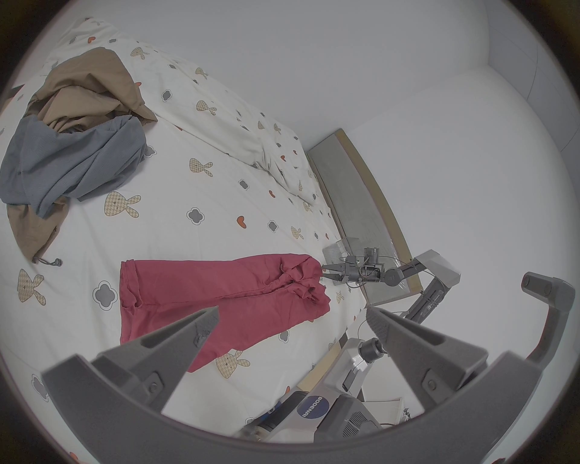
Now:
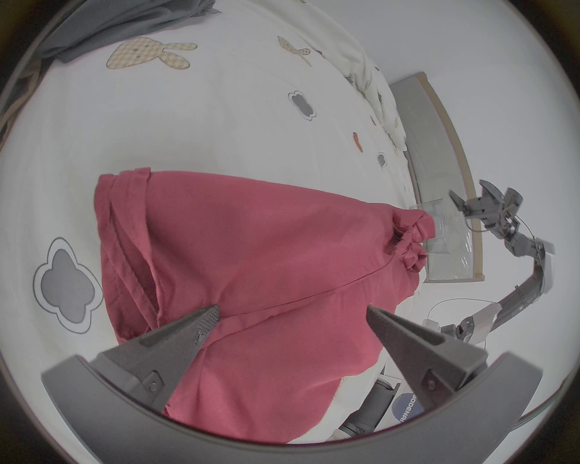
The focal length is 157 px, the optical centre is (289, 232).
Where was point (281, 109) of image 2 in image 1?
[181, 224]
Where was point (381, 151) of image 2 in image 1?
[271, 219]
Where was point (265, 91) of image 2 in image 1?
[173, 217]
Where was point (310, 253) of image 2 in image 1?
[186, 288]
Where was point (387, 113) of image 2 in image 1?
[289, 182]
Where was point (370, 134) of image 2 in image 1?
[263, 208]
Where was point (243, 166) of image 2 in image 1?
[162, 258]
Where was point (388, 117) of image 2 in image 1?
[291, 185]
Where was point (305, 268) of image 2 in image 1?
[184, 294]
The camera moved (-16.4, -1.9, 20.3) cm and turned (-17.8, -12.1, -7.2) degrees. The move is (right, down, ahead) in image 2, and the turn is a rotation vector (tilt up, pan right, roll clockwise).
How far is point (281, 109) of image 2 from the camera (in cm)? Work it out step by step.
In image 1: (181, 224)
Lens distortion: too large to triangulate
Estimated depth: about 13.9 cm
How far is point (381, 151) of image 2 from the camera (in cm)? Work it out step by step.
In image 1: (271, 219)
Lens distortion: too large to triangulate
Estimated depth: about 37.0 cm
